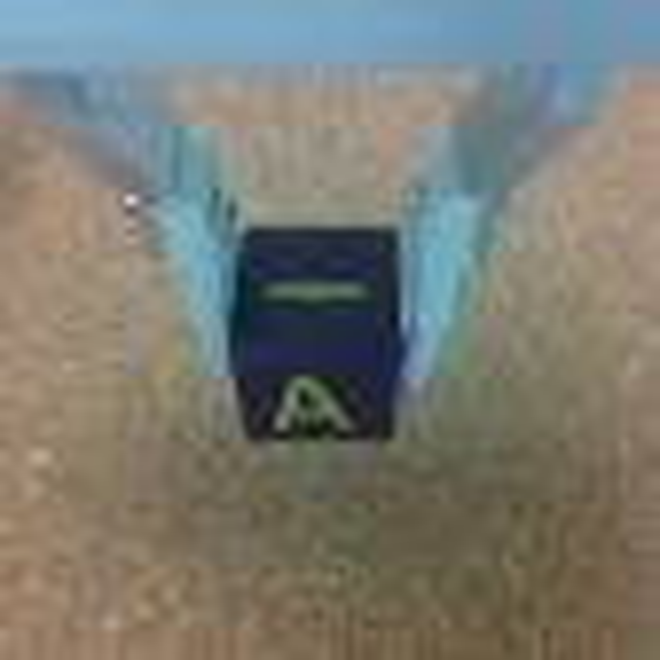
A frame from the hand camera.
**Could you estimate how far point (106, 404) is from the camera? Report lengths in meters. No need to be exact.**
0.31 meters.

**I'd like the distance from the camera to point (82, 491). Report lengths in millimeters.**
298 millimeters.

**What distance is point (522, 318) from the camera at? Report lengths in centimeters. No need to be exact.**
35 centimeters.

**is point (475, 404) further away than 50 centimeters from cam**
No.

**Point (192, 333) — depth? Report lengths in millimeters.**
330 millimeters.

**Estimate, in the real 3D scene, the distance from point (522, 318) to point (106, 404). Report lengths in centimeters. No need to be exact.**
17 centimeters.

